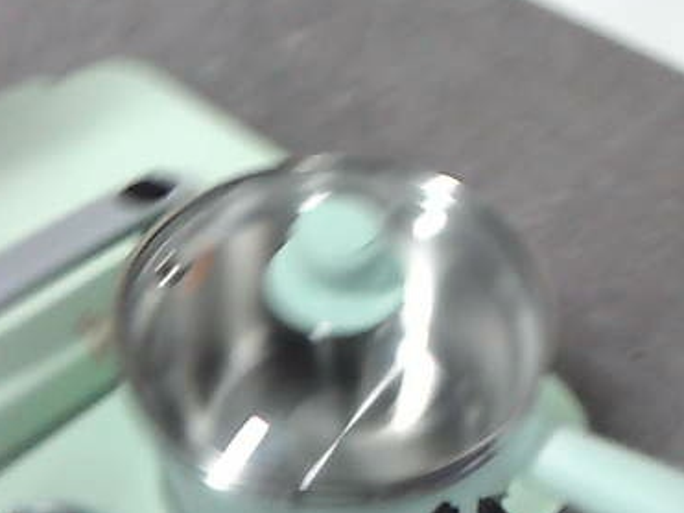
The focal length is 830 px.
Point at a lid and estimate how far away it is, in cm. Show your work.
Position in the image: (332, 322)
Edges: (118, 329), (546, 329)
Span in the image = 546 - 118 = 428 px
True span ≈ 15.1 cm
Depth = focal length · true span / span in the image = 830 · 15.1 / 428 = 29.3 cm
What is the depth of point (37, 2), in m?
0.645
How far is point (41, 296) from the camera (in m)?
0.337
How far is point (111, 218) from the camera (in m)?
0.345
